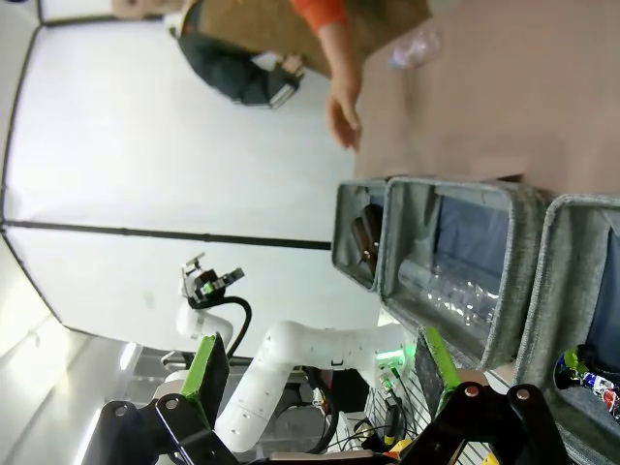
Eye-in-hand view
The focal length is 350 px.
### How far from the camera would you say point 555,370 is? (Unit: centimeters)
About 27.1 cm.

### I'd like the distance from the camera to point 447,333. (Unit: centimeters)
It's about 46.4 cm away.

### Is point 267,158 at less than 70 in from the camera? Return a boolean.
True

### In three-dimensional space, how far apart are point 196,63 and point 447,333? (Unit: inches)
roughly 43.9 in

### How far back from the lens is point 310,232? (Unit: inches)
Around 54.0 in.

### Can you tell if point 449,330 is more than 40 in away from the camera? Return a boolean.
False

